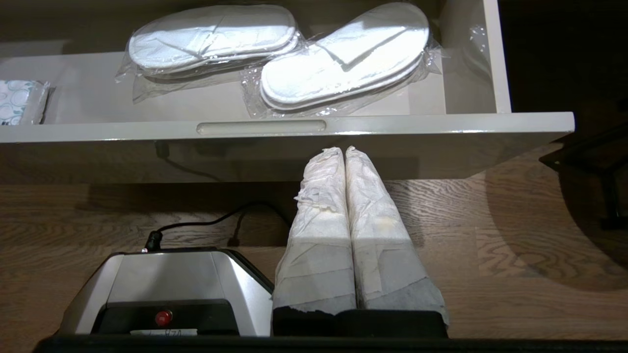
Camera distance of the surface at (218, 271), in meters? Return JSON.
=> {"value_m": 0.612}
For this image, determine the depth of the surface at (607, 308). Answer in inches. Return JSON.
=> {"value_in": 32.3}
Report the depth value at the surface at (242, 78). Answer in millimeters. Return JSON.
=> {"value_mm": 535}
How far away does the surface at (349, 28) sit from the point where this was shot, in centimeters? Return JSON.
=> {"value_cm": 49.0}
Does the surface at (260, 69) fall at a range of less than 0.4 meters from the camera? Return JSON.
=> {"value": false}
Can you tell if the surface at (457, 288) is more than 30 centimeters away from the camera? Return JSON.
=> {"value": true}
